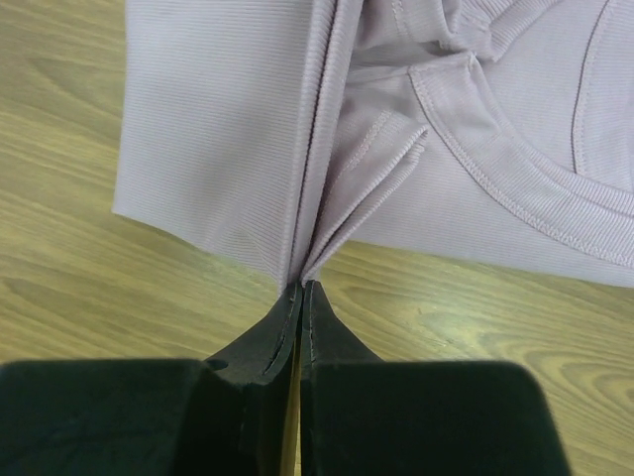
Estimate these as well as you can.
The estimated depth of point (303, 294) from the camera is 0.127 m.
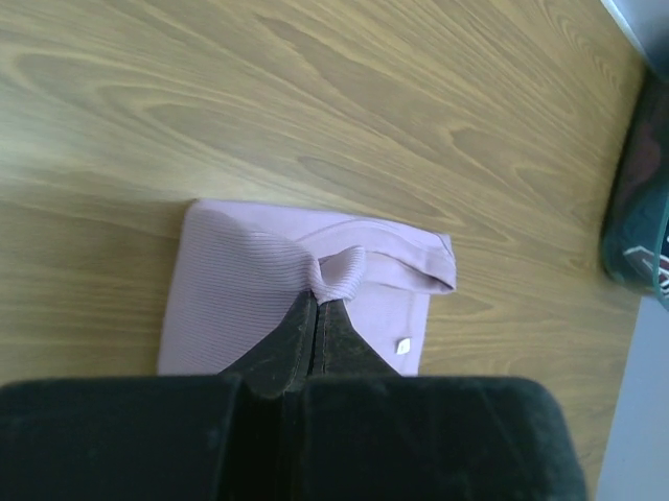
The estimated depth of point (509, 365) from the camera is 0.466 m.
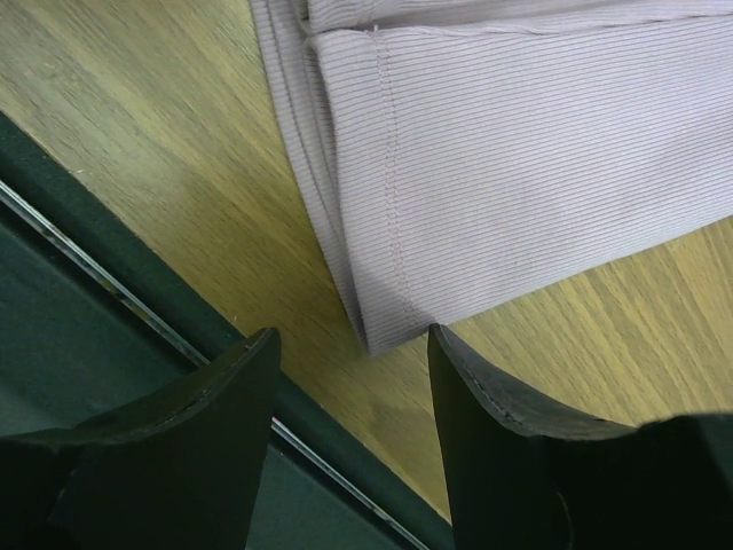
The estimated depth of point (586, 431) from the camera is 0.063 m.
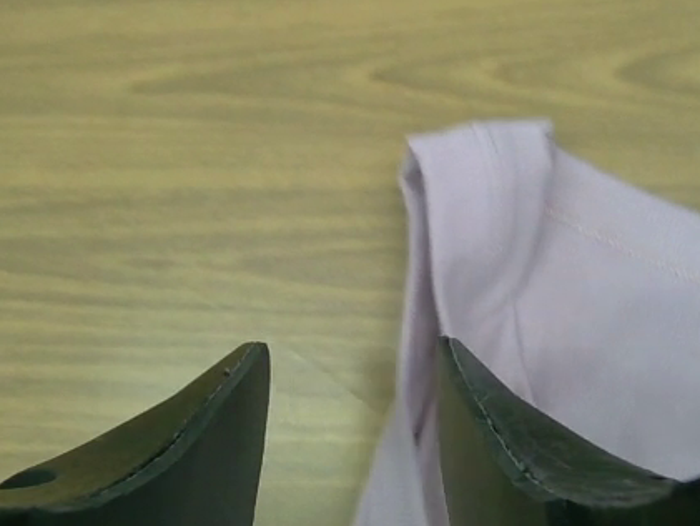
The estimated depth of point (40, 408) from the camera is 0.247 m.
